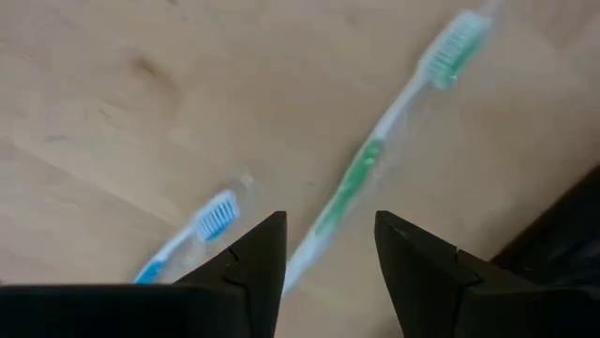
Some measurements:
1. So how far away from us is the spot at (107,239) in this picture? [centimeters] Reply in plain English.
From the lens, the spot at (107,239) is about 18.2 centimetres away.
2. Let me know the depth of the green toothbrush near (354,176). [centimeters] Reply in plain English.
In this image, the depth of the green toothbrush near (354,176) is roughly 17.1 centimetres.
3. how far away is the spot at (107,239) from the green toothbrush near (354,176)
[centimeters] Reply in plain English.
The green toothbrush near (354,176) and the spot at (107,239) are 15.3 centimetres apart.
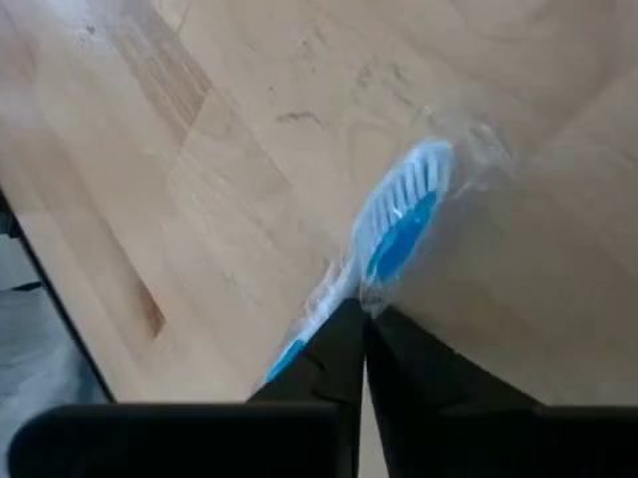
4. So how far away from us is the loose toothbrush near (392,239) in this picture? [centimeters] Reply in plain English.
From the lens, the loose toothbrush near (392,239) is about 9.9 centimetres away.
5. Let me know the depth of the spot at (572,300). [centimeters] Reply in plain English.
In this image, the depth of the spot at (572,300) is roughly 8.1 centimetres.
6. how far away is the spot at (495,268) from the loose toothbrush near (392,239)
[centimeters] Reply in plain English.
The loose toothbrush near (392,239) and the spot at (495,268) are 2.3 centimetres apart.
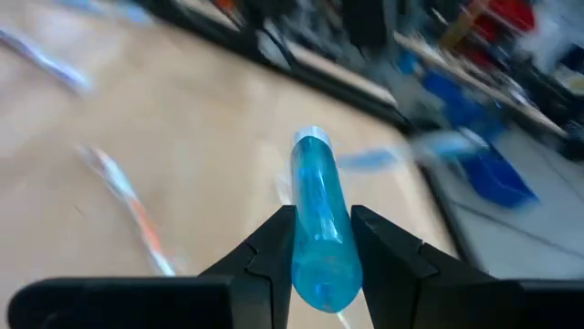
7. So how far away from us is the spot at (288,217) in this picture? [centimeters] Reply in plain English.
From the lens, the spot at (288,217) is about 9.1 centimetres away.
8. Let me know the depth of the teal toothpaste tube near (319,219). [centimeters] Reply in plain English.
In this image, the depth of the teal toothpaste tube near (319,219) is roughly 8.9 centimetres.
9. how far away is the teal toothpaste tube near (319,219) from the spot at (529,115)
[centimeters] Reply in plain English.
The spot at (529,115) and the teal toothpaste tube near (319,219) are 283.7 centimetres apart.
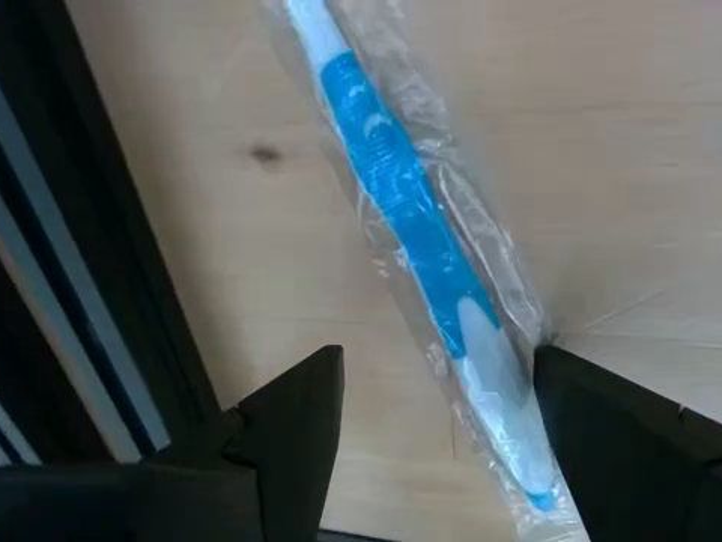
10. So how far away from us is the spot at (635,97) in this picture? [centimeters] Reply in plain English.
From the lens, the spot at (635,97) is about 7.7 centimetres away.
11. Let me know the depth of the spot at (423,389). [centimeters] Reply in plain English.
In this image, the depth of the spot at (423,389) is roughly 12.3 centimetres.
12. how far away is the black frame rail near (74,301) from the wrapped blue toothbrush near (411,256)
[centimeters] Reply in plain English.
The wrapped blue toothbrush near (411,256) and the black frame rail near (74,301) are 8.5 centimetres apart.
